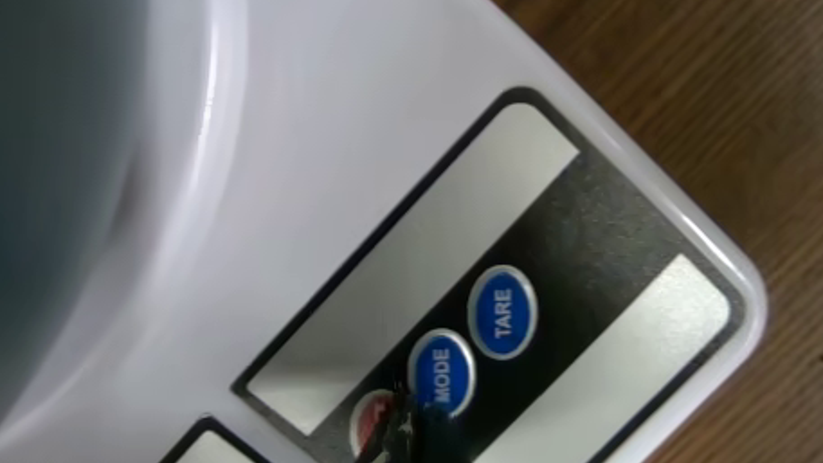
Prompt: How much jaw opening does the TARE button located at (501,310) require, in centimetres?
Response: ~1.1 centimetres

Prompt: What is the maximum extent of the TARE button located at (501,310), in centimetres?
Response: ~1.6 centimetres

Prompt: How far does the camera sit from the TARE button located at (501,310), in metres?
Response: ~0.095 metres

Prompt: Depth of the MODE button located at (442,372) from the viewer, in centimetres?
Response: ~9.7 centimetres

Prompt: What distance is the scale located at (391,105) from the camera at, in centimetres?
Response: ~9.1 centimetres

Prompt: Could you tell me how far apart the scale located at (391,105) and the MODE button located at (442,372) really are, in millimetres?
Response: ~44 millimetres

